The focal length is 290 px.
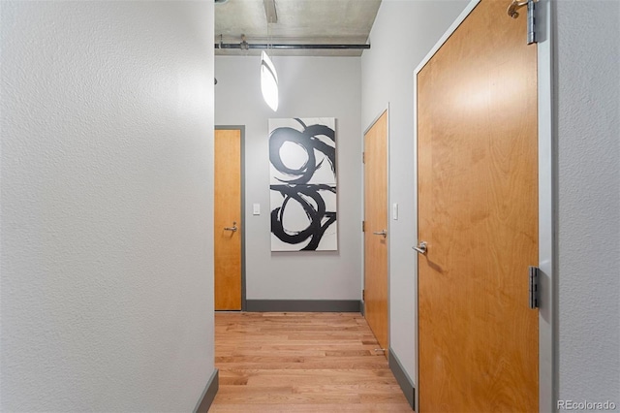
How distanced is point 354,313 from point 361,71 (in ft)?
8.56

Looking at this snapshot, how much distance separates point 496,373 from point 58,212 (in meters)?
1.35

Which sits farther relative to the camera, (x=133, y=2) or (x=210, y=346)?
(x=210, y=346)

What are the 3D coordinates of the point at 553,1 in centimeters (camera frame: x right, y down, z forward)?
(62, -52, 74)

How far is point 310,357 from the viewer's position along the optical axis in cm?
223

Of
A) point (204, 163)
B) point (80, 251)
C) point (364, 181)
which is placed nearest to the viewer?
point (80, 251)

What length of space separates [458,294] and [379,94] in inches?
70.3

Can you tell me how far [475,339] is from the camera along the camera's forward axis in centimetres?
108

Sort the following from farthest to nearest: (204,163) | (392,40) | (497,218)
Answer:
(392,40), (204,163), (497,218)

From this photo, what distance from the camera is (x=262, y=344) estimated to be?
2.46m

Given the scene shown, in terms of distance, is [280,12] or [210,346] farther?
[280,12]

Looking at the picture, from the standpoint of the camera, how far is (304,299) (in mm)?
3195

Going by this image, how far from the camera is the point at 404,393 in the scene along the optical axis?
1.79 m

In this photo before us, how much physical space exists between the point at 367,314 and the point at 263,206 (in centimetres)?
154

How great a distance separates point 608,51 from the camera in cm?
62

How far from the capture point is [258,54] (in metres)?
3.15

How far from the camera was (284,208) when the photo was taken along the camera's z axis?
3.15 m

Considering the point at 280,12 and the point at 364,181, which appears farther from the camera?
the point at 364,181

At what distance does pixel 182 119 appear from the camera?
1.34m

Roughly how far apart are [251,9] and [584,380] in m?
2.94

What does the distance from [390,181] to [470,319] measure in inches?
45.7

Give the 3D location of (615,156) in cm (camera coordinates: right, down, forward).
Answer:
(64, -10, 61)

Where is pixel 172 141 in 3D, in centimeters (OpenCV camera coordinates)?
(-59, -28, 125)
